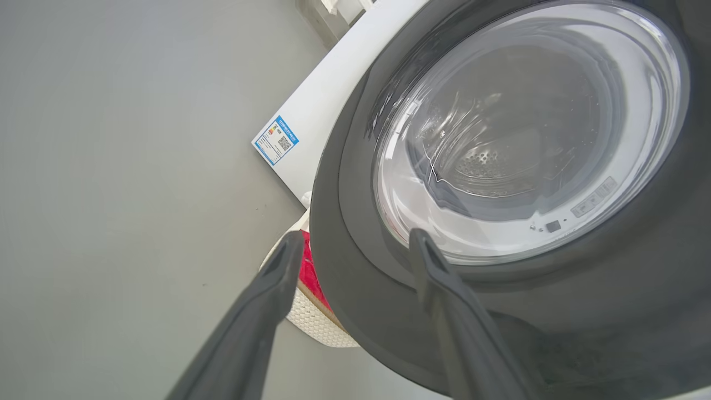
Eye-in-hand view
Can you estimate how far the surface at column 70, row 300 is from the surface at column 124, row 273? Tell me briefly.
Around 6.7 cm.
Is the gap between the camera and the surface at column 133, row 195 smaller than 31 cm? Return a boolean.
false
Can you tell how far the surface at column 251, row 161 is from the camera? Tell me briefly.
65.7 cm from the camera.
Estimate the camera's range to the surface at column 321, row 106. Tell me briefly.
About 52.8 cm from the camera.
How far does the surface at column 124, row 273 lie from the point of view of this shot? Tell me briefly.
Approximately 38.8 cm.
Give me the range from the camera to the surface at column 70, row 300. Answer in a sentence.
The camera is 33.4 cm from the surface at column 70, row 300.
